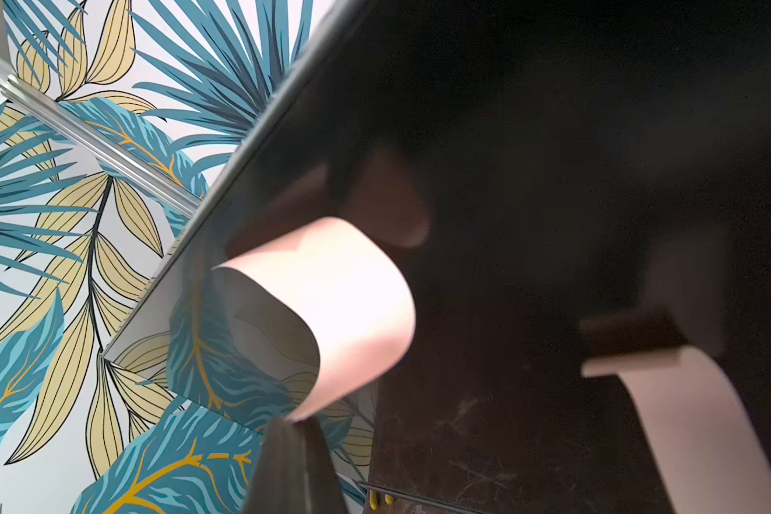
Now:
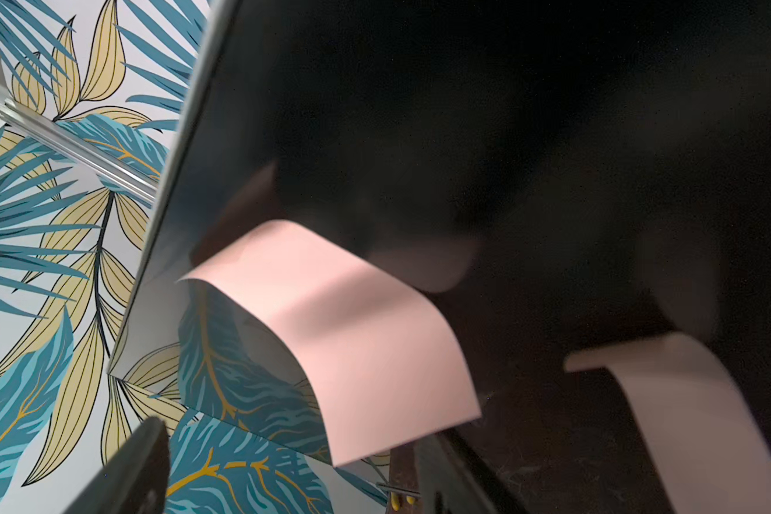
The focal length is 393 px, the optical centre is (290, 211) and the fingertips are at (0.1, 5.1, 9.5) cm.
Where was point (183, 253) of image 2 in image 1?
[218, 243]
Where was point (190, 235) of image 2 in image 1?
[230, 226]
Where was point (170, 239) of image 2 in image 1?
[212, 227]
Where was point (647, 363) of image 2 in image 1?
[658, 375]
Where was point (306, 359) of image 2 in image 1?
[326, 354]
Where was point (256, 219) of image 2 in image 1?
[309, 215]
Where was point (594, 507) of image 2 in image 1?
out of view
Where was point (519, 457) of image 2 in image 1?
[498, 463]
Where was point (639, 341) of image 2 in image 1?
[651, 351]
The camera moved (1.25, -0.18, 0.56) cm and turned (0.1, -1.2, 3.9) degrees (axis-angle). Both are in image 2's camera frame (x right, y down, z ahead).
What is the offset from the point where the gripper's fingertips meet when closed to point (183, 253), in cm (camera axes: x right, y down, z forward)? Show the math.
Same point in image 1: (218, 243)
Lens distortion: small
Corrected for the turn = (218, 243) rotated by (-0.1, 1.2, -3.9) degrees = (229, 248)
Shift in x = 229 - 183 = 46 px
Pixels from centre = 229 - 290 = -61 px
Depth = (focal length · move right - pixels from centre · move ahead) / shift = (393 · 1.25 - (-61) · 0.56) / 46 = (491.25 - (-34.16)) / 46 = 525.41 / 46 = 11.4 cm
Right of the camera = (x - centre x) · depth / focal length = (183 - 290) · 11.4 / 393 = -3.1 cm
Down from the camera = (y - centre y) · depth / focal length = (253 - 211) · 11.4 / 393 = 1.2 cm
Offset = (right, down, depth) - fingertips = (-3.1, 1.2, 11.4) - (0.1, 5.1, 9.5) = (-3.2, -3.9, 1.9) cm
Between the fingers? no
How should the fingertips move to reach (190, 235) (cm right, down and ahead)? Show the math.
Same point in image 1: (230, 226)
Lens distortion: small
Corrected for the turn = (230, 226) rotated by (-0.1, 1.2, -3.9) degrees = (240, 230)
Shift in x = 240 - 190 = 50 px
Pixels from centre = 240 - 290 = -50 px
Depth = (focal length · move right - pixels from centre · move ahead) / shift = (393 · 1.25 - (-50) · 0.56) / 50 = (491.25 - (-28)) / 50 = 519.25 / 50 = 10.4 cm
Right of the camera = (x - centre x) · depth / focal length = (190 - 290) · 10.4 / 393 = -2.6 cm
Down from the camera = (y - centre y) · depth / focal length = (235 - 211) · 10.4 / 393 = 0.6 cm
Offset = (right, down, depth) - fingertips = (-2.6, 0.6, 10.4) - (0.1, 5.1, 9.5) = (-2.7, -4.5, 0.9) cm
Between the fingers? no
